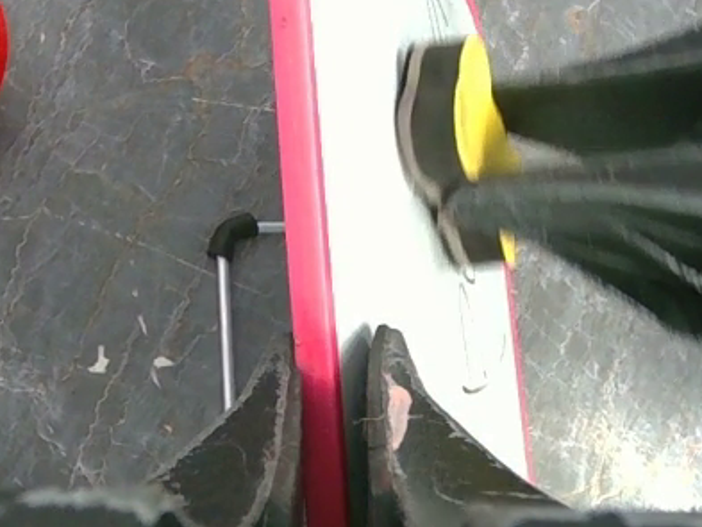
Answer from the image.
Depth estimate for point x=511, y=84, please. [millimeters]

That's 207 millimeters.

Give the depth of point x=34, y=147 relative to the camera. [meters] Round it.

It's about 0.30 meters away.

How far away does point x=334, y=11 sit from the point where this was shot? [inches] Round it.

Roughly 6 inches from the viewpoint.

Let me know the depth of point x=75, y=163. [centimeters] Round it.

Roughly 31 centimeters.

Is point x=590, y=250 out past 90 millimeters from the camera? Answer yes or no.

yes

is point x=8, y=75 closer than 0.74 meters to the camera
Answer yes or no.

yes

